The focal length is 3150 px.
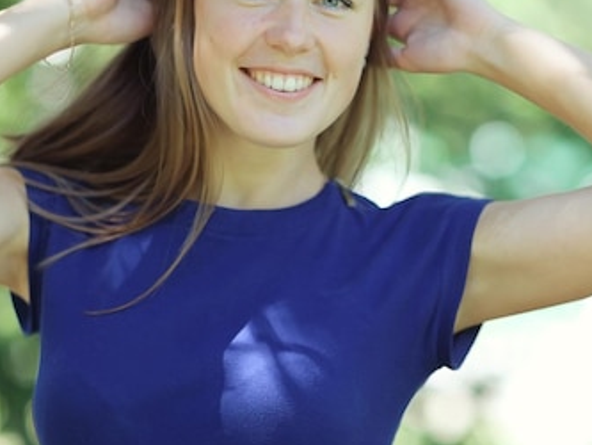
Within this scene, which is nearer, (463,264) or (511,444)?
(463,264)

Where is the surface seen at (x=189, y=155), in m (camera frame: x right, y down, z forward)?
(-0.16, -0.10, 4.61)

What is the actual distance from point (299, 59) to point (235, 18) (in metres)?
0.11

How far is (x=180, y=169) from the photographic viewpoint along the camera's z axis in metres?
4.62

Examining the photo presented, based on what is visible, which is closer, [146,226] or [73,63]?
[146,226]

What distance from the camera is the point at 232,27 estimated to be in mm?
4350

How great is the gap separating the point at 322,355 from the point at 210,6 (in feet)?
1.76

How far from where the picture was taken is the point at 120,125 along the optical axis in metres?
4.84

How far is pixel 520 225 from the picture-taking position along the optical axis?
4364mm

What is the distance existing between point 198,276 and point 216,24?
35 centimetres

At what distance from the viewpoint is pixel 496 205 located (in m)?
4.49

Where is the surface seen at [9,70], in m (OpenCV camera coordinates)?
(-0.41, -0.22, 4.52)

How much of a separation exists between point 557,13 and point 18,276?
773cm

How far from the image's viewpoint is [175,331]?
429 centimetres

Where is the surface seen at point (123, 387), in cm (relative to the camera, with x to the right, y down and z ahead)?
(-23, 22, 419)

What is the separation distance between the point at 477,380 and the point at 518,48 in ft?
16.5

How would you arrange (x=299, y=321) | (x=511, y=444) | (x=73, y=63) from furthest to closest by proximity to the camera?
(x=511, y=444), (x=73, y=63), (x=299, y=321)

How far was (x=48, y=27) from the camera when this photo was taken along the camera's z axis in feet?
15.0

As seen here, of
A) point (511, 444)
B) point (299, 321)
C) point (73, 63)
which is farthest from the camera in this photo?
point (511, 444)

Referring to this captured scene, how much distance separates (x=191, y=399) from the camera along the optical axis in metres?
4.19

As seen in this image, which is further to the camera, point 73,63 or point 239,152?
point 73,63

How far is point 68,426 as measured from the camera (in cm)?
421

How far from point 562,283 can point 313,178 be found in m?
0.47
